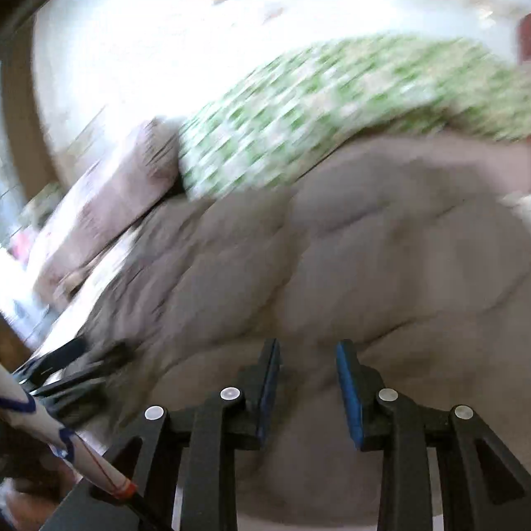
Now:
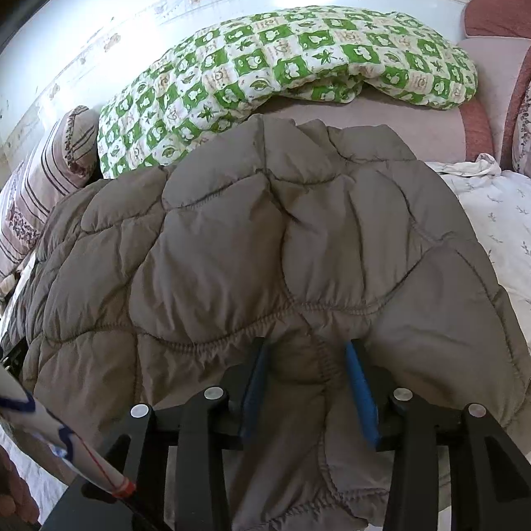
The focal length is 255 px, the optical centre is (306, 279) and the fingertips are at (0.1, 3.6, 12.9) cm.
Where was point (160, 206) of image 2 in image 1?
[292, 227]
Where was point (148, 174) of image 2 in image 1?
[267, 194]
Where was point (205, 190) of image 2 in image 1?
[341, 215]
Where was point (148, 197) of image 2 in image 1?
[276, 217]
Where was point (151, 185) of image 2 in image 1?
[276, 205]
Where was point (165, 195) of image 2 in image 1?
[296, 217]
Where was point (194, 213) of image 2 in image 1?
[336, 236]
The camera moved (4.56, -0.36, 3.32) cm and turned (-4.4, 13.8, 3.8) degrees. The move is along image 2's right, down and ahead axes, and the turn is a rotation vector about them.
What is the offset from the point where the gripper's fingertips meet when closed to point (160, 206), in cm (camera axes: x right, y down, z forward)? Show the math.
In image 1: (292, 227)
Lens distortion: too large to triangulate
Depth ≈ 16.8 cm
Right of the camera ≈ -11.3 cm
Down from the camera ≈ -5.7 cm
From the fingertips = (right, down, depth) − fingertips = (-11.3, -5.7, 16.8) − (0.1, 3.6, 12.9) = (-11.4, -9.3, 3.9) cm
Is that point where the fingertips would close? no
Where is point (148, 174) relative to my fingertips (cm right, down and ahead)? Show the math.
In image 1: (267, 194)
Lens distortion: too large to triangulate
Depth ≈ 18.5 cm
Right of the camera ≈ -14.4 cm
Down from the camera ≈ -9.6 cm
From the fingertips = (right, down, depth) − fingertips = (-14.4, -9.6, 18.5) − (0.1, 3.6, 12.9) = (-14.5, -13.2, 5.6) cm
Is that point where the fingertips would close? no
